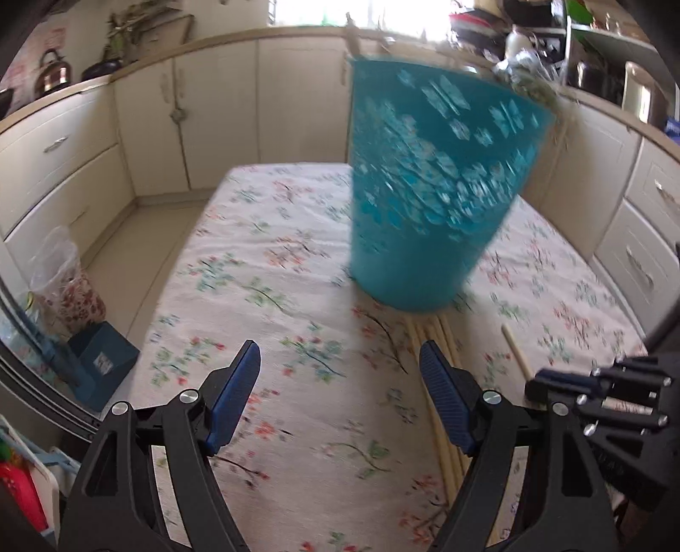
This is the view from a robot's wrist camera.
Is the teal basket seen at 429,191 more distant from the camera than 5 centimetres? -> yes
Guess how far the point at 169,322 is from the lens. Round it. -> 16 centimetres
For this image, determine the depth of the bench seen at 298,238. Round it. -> 24 centimetres
